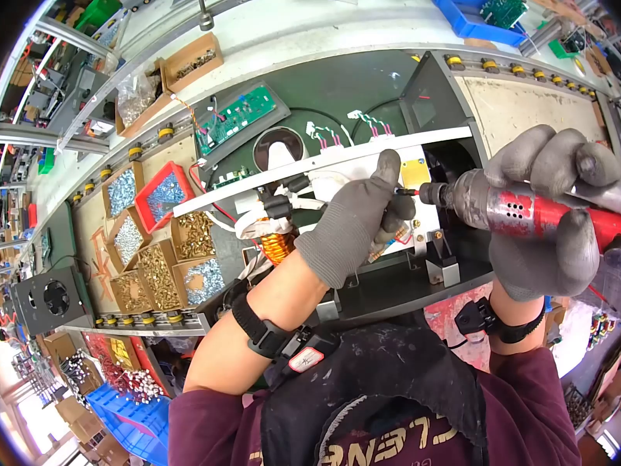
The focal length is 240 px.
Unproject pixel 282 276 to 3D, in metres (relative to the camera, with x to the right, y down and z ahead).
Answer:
(-0.025, 0.038, 0.208)

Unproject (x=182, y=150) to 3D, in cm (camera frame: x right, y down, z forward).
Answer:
(-39.7, -25.5, 62.9)

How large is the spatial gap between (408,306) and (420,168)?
182 mm

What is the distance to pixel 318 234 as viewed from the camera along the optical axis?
20.3 centimetres

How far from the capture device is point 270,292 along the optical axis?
0.21 metres

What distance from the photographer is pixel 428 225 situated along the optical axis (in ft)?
0.99

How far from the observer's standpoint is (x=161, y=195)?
642 mm

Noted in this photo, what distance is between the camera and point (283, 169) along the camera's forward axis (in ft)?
0.90

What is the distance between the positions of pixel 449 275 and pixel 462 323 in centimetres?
8.4

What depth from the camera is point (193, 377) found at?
8.02 inches

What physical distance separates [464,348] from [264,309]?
0.64 meters

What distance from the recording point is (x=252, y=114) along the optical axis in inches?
18.60

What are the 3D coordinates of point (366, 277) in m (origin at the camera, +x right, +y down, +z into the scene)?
(0.119, 0.095, 0.491)

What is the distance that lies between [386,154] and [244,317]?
0.652 ft

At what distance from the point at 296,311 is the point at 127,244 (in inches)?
31.83

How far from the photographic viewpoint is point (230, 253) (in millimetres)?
550

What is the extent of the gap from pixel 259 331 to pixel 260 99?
0.48 meters

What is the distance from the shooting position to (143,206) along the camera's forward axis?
24.83 inches
